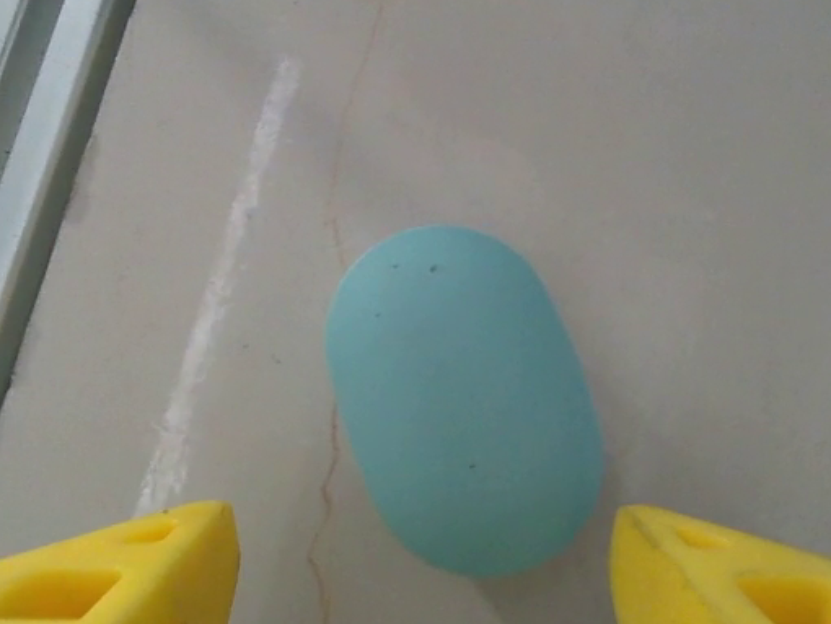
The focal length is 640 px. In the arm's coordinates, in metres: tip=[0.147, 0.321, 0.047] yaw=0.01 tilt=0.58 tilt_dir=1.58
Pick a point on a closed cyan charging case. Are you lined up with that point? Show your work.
Closed cyan charging case: at (463, 395)
Spot straight below the gripper: (422, 508)
Gap right in the image ≈ 0.007 m
Gap up in the image ≈ 0.020 m
Image right, in the arm's axes = (cos(yaw), sin(yaw)) = (cos(0.01), sin(0.01)) = (1.000, 0.010)
Image up, in the arm's axes = (-sin(yaw), cos(yaw)) = (-0.010, 1.000)
Move = gap right · image right + gap up · image up = 0.007 · (1.000, 0.010) + 0.020 · (-0.010, 1.000) = (0.007, 0.020) m
New position = tip + move = (0.147, 0.321) + (0.007, 0.020) = (0.154, 0.341) m
Length of the move = √(0.007² + 0.020²) = 0.021 m
Lined up (within 0.02 m)? 0.021 ≥ 0.02, so no
